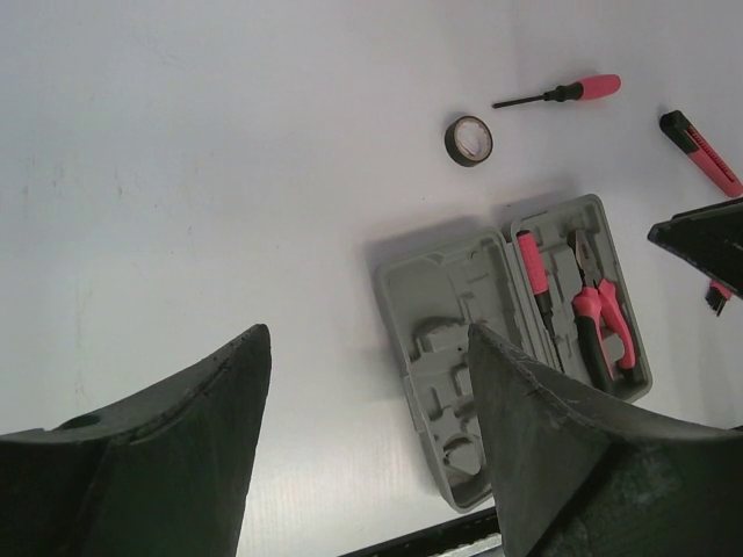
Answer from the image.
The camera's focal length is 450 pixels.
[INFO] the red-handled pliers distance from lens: 41 cm
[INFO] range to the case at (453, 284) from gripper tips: 23 cm
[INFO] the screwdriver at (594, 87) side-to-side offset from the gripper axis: 23 cm to the right
